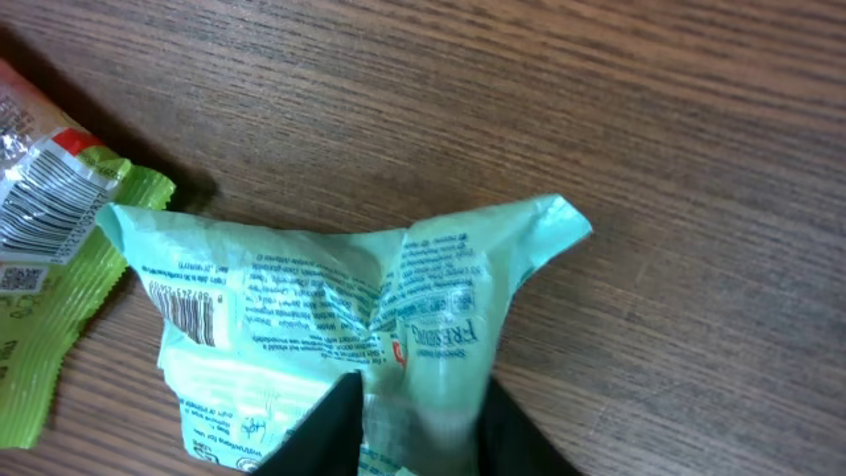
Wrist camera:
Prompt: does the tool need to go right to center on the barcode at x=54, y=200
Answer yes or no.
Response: no

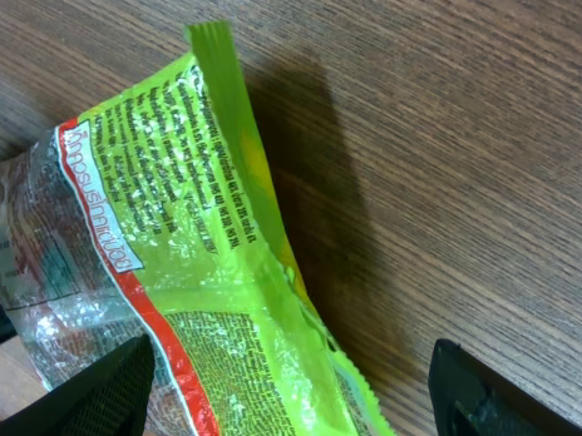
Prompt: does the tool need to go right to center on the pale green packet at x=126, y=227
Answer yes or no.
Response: no

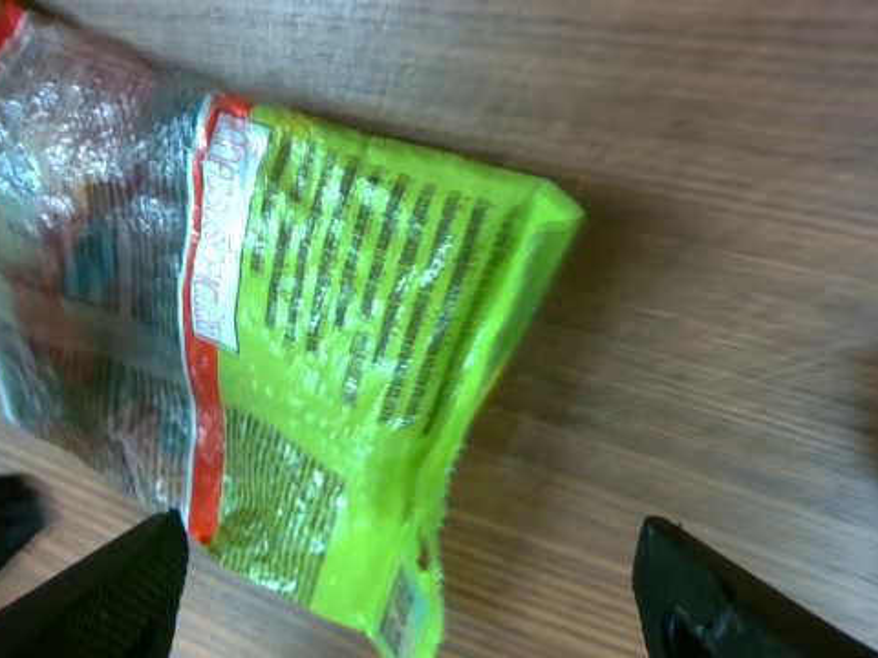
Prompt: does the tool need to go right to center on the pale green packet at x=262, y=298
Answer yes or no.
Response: no

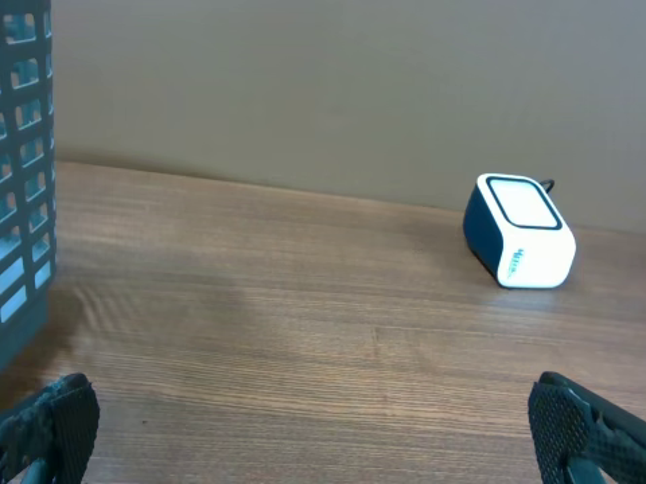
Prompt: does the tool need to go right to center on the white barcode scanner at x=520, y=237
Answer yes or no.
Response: yes

